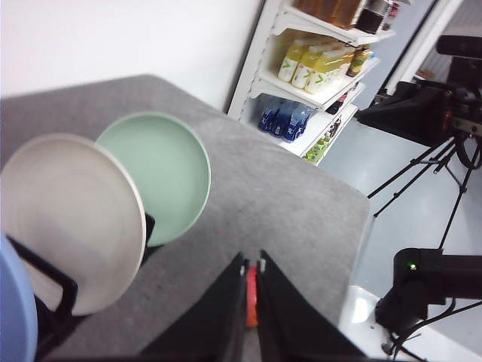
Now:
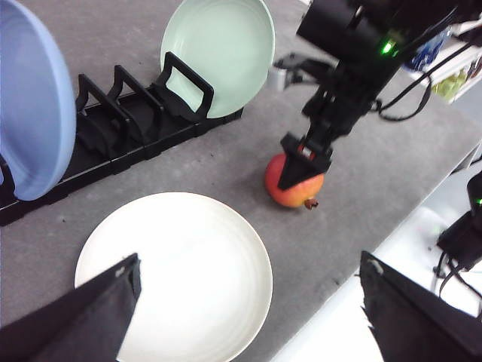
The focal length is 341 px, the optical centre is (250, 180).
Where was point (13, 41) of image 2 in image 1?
out of view
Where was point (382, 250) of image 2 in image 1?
hidden
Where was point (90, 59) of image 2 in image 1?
out of view
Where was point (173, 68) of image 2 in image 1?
hidden
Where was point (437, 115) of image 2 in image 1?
[334, 192]
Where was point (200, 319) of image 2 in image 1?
out of view
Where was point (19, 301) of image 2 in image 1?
out of view
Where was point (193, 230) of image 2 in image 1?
out of view
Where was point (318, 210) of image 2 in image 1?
hidden
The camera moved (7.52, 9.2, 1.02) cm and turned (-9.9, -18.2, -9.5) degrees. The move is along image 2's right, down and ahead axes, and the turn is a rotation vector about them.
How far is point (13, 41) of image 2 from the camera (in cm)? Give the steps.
Match in image 1: out of view, so can't triangulate
Estimated depth ≈ 36.2 cm
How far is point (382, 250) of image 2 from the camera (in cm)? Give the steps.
Match in image 1: hidden, so can't triangulate
Estimated depth ≈ 49.4 cm
